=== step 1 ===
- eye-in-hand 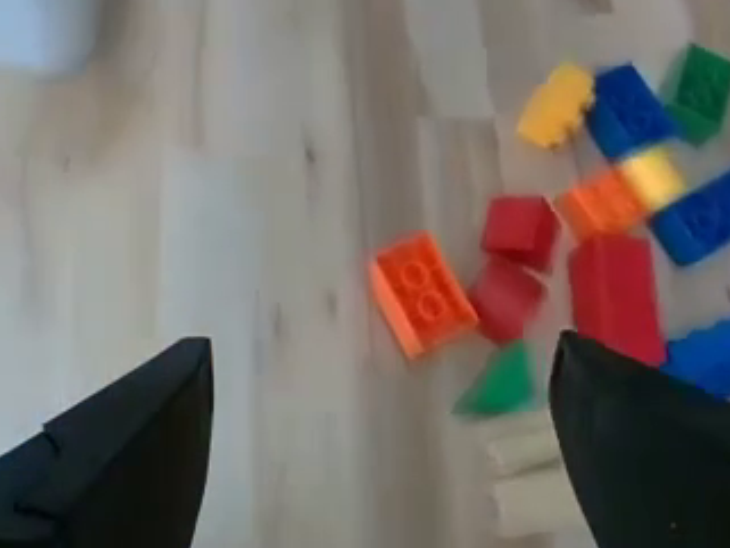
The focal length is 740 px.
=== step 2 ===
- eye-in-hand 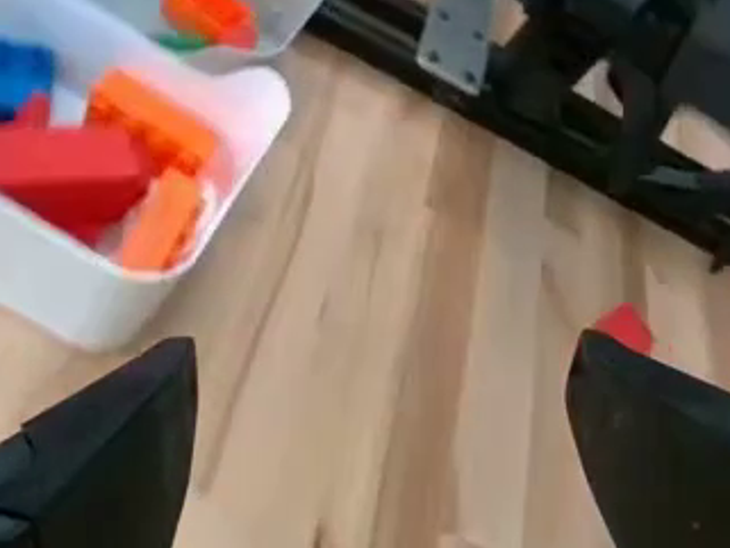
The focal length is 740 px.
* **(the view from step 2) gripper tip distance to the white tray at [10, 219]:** 19 cm
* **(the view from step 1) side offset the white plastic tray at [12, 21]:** left by 14 cm
